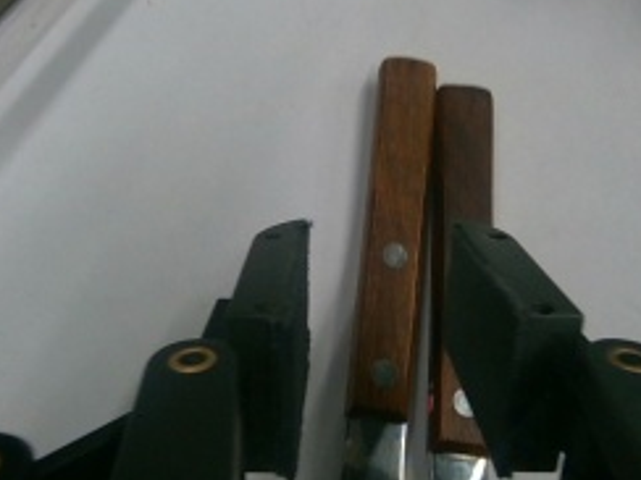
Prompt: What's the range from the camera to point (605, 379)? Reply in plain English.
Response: Point (605, 379) sits about 0.065 m away.

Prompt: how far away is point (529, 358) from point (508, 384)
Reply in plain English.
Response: About 0.005 m, straight-line.

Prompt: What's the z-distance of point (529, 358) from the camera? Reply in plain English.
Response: Close to 0.073 m.

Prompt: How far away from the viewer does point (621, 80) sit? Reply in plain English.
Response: About 0.177 m.

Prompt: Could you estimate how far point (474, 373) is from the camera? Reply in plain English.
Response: Its depth is about 0.087 m.

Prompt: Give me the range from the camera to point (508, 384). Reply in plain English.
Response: Maybe 0.075 m.

